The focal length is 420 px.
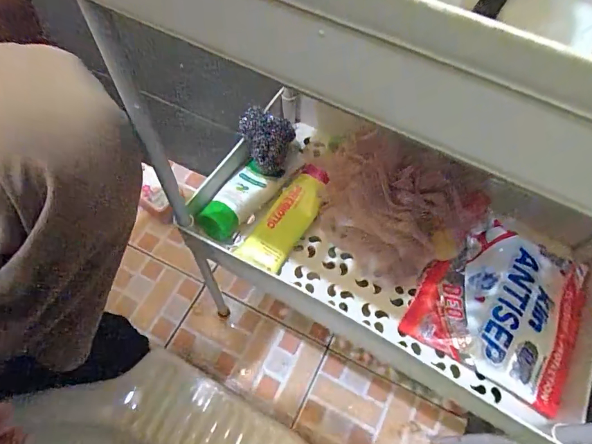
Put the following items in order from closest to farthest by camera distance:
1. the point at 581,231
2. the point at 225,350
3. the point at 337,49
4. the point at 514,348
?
1. the point at 337,49
2. the point at 514,348
3. the point at 581,231
4. the point at 225,350

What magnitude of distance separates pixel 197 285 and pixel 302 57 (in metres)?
0.540

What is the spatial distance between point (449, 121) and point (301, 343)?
512 mm

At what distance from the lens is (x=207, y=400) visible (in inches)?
20.05

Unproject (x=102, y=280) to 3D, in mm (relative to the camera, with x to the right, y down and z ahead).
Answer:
(-151, 45, 320)

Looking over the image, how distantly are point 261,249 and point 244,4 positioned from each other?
0.285 meters

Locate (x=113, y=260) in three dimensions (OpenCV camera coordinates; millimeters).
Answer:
(-141, 30, 318)

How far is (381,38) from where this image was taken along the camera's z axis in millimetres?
116

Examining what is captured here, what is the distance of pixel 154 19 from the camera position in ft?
0.520

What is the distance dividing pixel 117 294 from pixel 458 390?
486 millimetres

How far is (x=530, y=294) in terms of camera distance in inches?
14.10

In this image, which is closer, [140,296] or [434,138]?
[434,138]

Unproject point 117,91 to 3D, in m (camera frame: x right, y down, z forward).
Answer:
(-0.104, -0.076, 0.239)

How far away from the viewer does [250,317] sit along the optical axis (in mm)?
610

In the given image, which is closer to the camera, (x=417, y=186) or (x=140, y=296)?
(x=417, y=186)

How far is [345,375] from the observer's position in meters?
0.575

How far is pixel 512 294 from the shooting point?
0.360 m

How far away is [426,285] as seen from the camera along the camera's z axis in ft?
1.266

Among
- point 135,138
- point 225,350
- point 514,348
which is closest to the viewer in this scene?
point 135,138

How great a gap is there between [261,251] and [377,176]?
0.131 meters

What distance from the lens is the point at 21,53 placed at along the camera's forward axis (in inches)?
9.35

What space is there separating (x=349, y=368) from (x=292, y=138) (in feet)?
1.091

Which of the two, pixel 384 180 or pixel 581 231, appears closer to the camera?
pixel 384 180
